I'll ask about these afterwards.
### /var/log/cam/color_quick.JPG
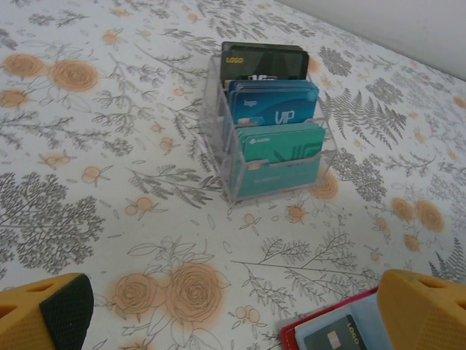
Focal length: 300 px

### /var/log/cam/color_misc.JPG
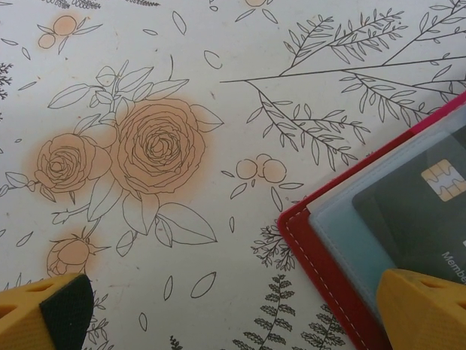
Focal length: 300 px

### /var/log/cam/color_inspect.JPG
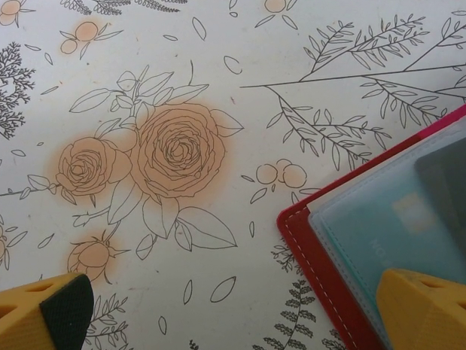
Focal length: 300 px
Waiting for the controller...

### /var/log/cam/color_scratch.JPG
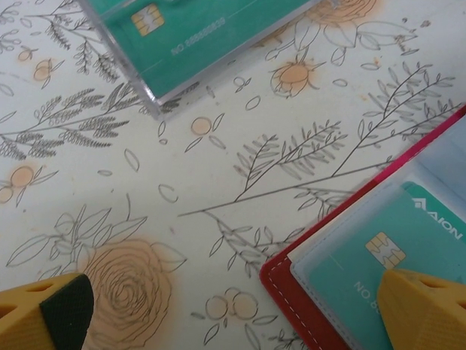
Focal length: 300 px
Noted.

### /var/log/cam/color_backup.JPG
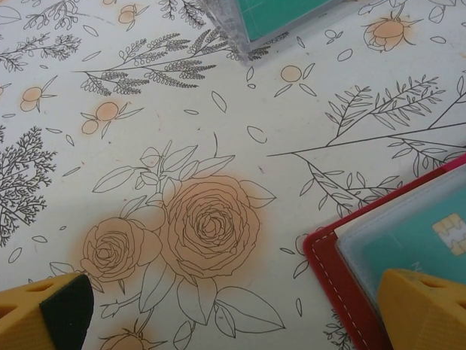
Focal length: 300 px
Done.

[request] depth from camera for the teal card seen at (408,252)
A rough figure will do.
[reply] 10 centimeters
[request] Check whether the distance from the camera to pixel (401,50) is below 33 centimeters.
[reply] yes
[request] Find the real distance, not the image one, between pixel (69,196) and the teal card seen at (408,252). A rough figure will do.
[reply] 14 centimeters
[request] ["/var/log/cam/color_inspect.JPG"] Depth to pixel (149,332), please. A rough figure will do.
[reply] 11 centimeters
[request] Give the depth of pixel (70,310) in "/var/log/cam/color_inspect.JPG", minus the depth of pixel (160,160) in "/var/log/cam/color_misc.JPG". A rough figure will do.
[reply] -4 centimeters
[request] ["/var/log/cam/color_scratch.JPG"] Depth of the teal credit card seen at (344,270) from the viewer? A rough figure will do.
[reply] 10 centimeters
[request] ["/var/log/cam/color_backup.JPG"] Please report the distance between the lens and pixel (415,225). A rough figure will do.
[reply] 10 centimeters
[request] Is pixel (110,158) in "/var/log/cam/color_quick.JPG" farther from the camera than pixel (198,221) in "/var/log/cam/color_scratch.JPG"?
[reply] yes
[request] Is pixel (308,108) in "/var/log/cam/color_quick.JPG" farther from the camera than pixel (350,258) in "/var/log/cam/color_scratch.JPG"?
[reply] yes
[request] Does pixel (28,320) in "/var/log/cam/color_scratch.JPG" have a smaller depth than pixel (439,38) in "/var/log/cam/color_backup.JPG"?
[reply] yes
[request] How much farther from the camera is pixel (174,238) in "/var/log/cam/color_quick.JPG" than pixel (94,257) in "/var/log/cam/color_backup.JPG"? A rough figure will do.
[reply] 11 centimeters
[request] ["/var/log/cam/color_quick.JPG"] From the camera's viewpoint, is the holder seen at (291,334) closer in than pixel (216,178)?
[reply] yes
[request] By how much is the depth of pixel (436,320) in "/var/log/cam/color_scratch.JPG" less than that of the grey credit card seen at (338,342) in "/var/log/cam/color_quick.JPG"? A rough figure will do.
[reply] 16 centimeters
